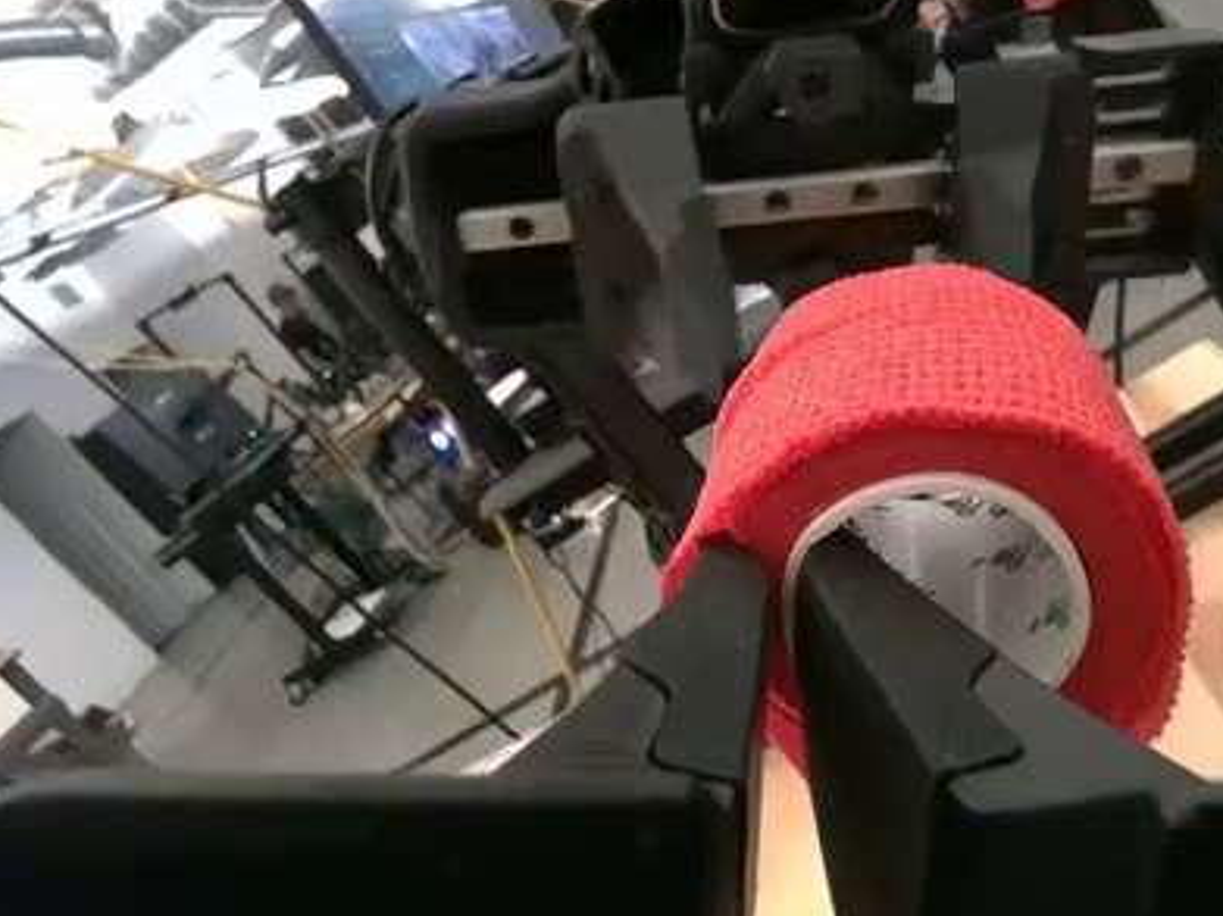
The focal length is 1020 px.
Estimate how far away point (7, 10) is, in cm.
395.2
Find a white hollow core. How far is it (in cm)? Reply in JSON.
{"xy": [952, 526], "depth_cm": 10.2}
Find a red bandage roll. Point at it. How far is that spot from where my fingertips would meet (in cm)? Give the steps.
Where the fingertips would meet: pixel (787, 578), depth ≈ 11.0 cm
Red bandage roll: pixel (924, 423), depth ≈ 9.7 cm
Forward = object depth − fingertip depth = 9.7 − 11.0 = -1.3 cm
Right of the fingertips ≈ 1.2 cm
Down from the fingertips ≈ -1.7 cm
Total distance = √(forward² + right² + down²) = √((-1.3)² + 1.2² + (-1.7)²) = 2.5 cm
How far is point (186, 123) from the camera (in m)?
4.656
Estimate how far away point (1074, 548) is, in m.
0.100
